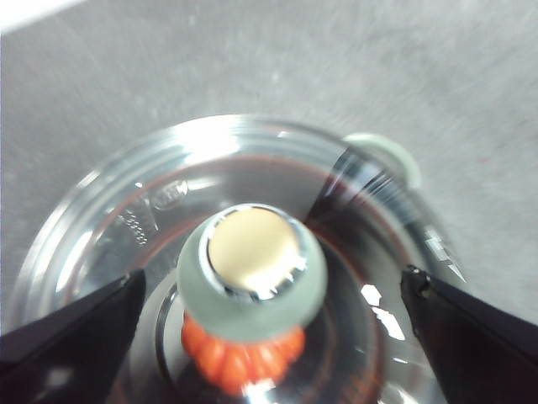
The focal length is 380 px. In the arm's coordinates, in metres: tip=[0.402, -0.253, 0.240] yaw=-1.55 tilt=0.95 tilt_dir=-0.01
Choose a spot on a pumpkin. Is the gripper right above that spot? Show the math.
Pumpkin: at (230, 365)
Going straight down, the gripper lands at: (270, 322)
Offset right in the image ≈ -0.022 m
Offset up in the image ≈ -0.005 m
Image right, in the arm's axes = (cos(yaw), sin(yaw)) = (cos(-1.55), sin(-1.55)) = (0.021, -1.000)
Image up, in the arm's axes = (-sin(yaw), cos(yaw)) = (1.000, 0.021)
Move = offset right × image right + offset up × image up = -0.022 × (0.021, -1.000) + (-0.005) × (1.000, 0.021) = (-0.005, 0.022) m
New position = tip + move = (0.402, -0.253) + (-0.005, 0.022) = (0.397, -0.231) m
Length of the move = √((-0.005)² + 0.022²) = 0.023 m
Lined up (within 0.02 m)? 0.023 ≥ 0.02, so no
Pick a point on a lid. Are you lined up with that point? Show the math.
Lid: at (129, 218)
Going straight down, the gripper lands at: (270, 322)
Offset right in the image ≈ -0.090 m
Offset up in the image ≈ 0.079 m
Image right, in the arm's axes = (cos(yaw), sin(yaw)) = (cos(-1.55), sin(-1.55)) = (0.021, -1.000)
Image up, in the arm's axes = (-sin(yaw), cos(yaw)) = (1.000, 0.021)
Move = offset right × image right + offset up × image up = -0.090 × (0.021, -1.000) + 0.079 × (1.000, 0.021) = (0.077, 0.092) m
New position = tip + move = (0.402, -0.253) + (0.077, 0.092) = (0.479, -0.161) m
Length of the move = √(0.077² + 0.092²) = 0.120 m
Lined up (within 0.02 m)? 0.120 ≥ 0.02, so no
